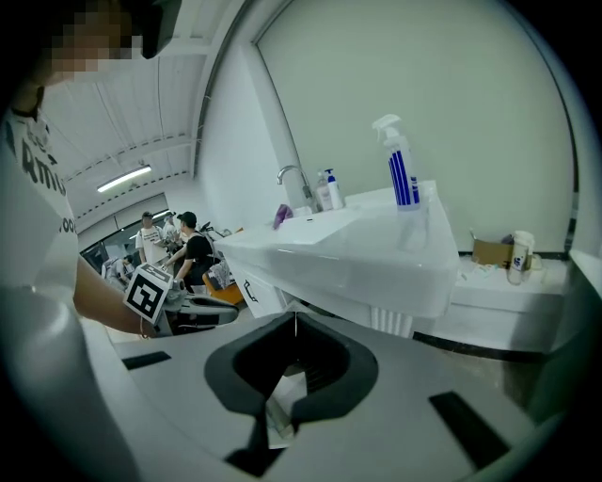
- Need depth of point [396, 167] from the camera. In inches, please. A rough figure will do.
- 11 in
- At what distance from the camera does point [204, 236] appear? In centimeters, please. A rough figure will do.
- 153 cm
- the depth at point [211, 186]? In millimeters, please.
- 2378 mm
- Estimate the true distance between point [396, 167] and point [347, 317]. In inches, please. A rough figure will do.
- 14 in
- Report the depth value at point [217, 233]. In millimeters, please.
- 1615 mm
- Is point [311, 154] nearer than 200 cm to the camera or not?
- yes
